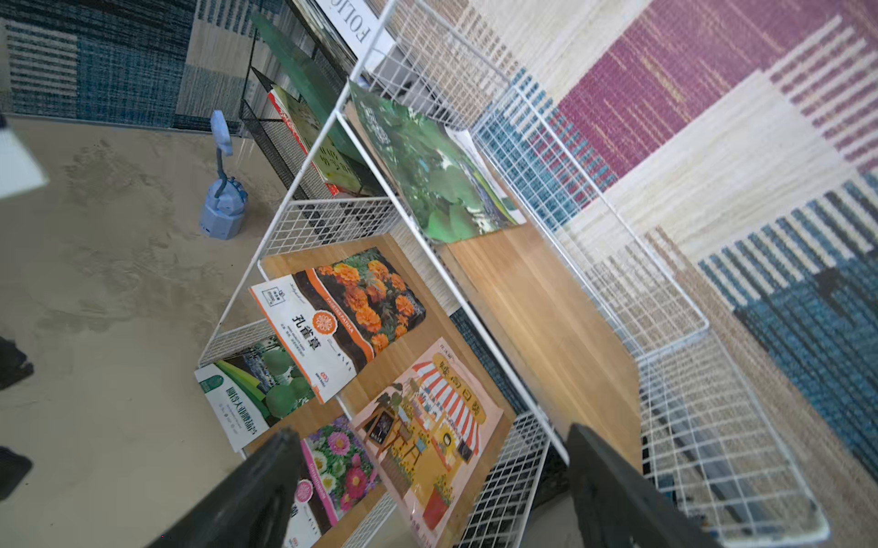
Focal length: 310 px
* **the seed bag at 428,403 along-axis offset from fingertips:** 0.167 m
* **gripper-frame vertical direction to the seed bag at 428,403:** down
